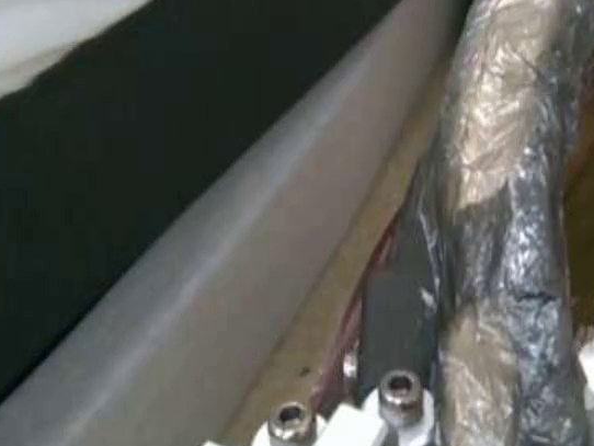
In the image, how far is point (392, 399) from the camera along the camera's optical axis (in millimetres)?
96

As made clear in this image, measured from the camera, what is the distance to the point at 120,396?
0.300 metres

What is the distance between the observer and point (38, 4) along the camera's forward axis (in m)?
0.185

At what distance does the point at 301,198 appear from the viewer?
411mm

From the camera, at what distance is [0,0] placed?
6.78 inches

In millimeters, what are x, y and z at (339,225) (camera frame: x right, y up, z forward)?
(39, -2, 479)

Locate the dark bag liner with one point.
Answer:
(506, 242)

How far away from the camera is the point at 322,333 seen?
46.7 cm

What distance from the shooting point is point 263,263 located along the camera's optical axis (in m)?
0.388

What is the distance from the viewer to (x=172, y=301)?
32.2cm

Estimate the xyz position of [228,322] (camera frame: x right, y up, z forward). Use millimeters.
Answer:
(-45, -51, 372)
